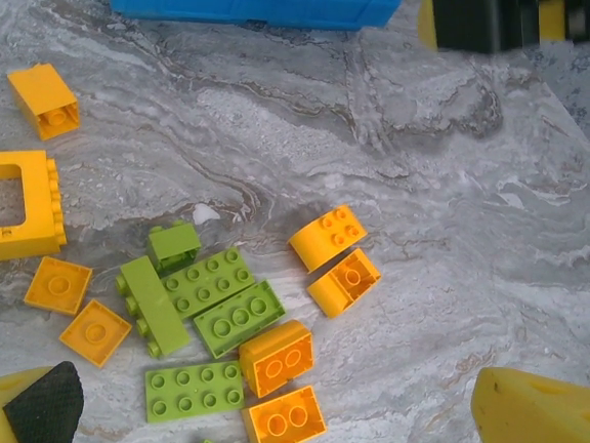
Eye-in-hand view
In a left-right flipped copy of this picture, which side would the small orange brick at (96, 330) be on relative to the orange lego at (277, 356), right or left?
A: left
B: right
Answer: B
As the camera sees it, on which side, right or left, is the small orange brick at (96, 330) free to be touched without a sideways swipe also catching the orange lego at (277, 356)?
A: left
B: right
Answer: A
